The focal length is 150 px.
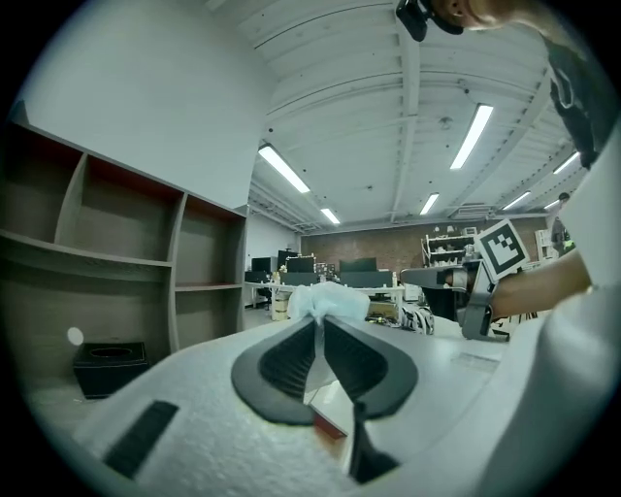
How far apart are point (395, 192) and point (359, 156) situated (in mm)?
1576

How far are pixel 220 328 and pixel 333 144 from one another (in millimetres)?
2429

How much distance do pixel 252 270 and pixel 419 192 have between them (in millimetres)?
4498

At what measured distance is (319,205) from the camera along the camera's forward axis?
376.4 cm

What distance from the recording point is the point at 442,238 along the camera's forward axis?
3.511 meters

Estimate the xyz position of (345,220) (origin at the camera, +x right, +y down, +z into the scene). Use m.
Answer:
(1.151, -0.910, 5.077)

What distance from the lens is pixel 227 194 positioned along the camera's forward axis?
61.2 cm

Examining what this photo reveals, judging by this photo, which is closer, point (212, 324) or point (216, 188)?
point (212, 324)

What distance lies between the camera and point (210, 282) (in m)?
0.483

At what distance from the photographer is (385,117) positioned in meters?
1.384

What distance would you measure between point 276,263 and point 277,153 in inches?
131.16

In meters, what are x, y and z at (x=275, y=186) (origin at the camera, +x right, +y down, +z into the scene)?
(-0.827, -1.291, 2.987)

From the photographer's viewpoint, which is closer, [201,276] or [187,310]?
[187,310]

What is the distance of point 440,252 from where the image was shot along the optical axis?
3497 mm

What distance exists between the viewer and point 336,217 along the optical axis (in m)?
4.153

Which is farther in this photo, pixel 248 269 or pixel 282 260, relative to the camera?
pixel 282 260

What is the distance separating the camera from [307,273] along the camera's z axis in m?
2.522
